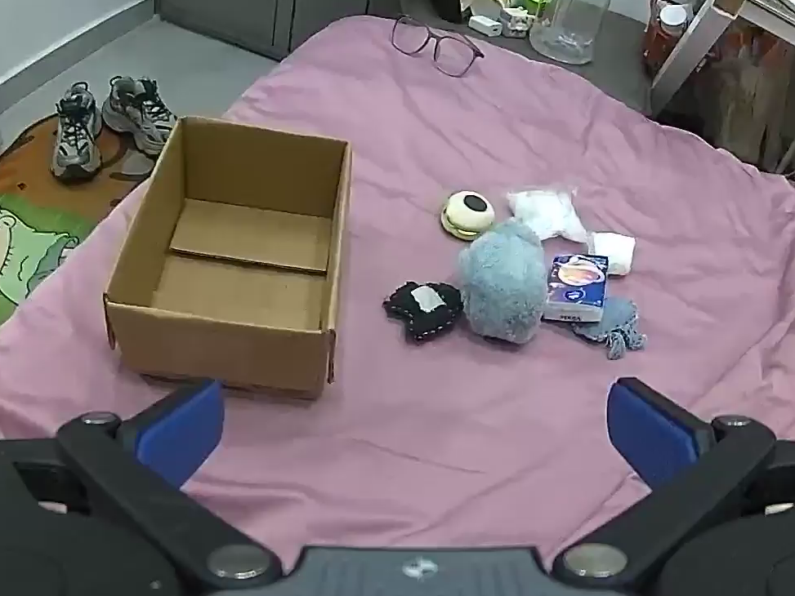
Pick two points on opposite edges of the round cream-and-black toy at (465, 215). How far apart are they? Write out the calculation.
Physical size ~ 5.4 cm
Opposite edges: (447, 234), (484, 197)
Size in pixels = sqrt((484 - 447)**2 + (234 - 197)**2) = 52 px
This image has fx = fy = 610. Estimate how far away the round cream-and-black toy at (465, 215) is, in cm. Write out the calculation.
Distance from the camera = focal length * physical size / size in pixels = 610 * 5.4 / 52 = 63.3 cm
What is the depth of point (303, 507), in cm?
39.2
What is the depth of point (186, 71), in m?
1.56
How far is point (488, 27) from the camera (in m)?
1.02
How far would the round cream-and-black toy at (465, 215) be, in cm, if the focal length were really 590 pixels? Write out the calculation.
Distance from the camera = focal length * physical size / size in pixels = 590 * 5.4 / 52 = 61.3 cm
